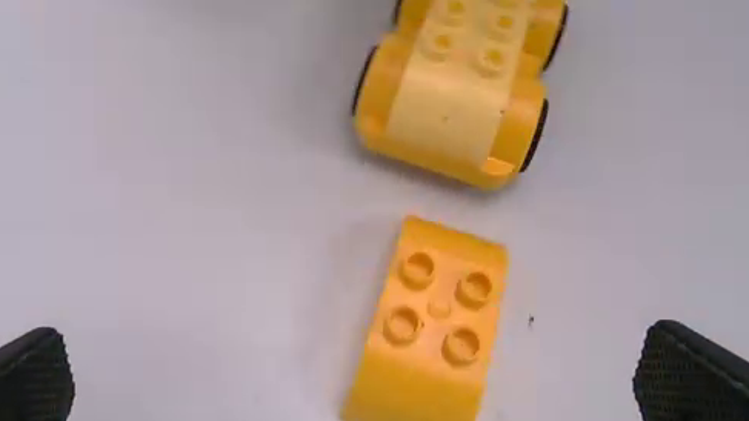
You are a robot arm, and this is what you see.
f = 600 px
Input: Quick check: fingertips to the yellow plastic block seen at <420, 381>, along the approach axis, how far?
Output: 38 mm
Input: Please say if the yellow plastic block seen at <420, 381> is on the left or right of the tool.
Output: right
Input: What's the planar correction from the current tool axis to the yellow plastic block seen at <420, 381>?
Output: 16 mm to the right, 48 mm down
